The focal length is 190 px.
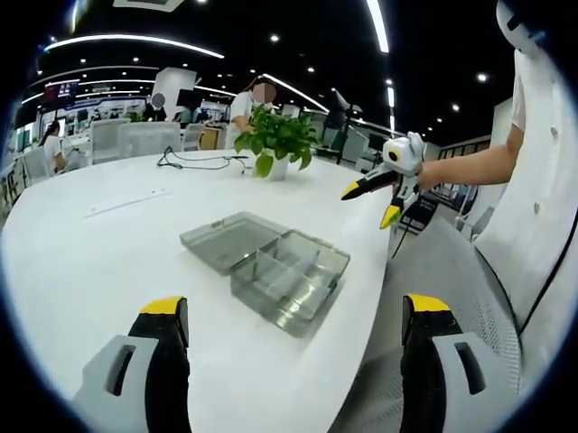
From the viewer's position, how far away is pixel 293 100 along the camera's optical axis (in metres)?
4.971

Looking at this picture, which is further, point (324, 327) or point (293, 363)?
point (324, 327)

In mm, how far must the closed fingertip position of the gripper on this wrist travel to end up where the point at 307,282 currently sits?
113

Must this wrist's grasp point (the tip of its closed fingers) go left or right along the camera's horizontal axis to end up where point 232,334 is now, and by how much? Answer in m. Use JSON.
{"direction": "left", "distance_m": 0.073}

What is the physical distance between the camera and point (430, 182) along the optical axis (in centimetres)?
33.0

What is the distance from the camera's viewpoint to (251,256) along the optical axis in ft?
0.841

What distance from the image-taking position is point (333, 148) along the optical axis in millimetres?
1937

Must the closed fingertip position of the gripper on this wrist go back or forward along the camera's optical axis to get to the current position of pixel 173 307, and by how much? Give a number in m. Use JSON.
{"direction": "back", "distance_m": 0.038}

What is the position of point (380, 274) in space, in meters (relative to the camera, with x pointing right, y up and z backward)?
(0.177, -0.119, -0.345)

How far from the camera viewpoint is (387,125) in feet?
16.039

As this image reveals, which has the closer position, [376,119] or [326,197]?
[326,197]

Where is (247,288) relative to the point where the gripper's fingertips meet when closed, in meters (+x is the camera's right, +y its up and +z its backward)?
(-0.057, -0.025, -0.090)

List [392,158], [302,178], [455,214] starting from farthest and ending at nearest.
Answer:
[455,214] → [302,178] → [392,158]

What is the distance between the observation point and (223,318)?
19.5 centimetres

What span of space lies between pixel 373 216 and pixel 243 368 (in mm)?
641

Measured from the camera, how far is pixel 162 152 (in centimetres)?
92.1

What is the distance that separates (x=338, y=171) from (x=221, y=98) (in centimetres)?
515.2

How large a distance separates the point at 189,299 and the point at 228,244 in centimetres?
11.5

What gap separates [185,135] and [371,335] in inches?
118.15

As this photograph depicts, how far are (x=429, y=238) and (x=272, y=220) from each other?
357 millimetres

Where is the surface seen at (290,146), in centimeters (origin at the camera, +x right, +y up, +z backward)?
(-1.2, 27.0, -70.7)

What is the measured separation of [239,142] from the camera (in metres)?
0.673

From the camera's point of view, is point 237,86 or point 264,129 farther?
point 237,86

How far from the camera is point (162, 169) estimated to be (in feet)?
2.064

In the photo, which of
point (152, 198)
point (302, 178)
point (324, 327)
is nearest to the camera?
point (324, 327)

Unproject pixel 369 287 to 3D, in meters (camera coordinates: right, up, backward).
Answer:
(0.137, -0.129, -0.307)

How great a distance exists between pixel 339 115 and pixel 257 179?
1654 mm
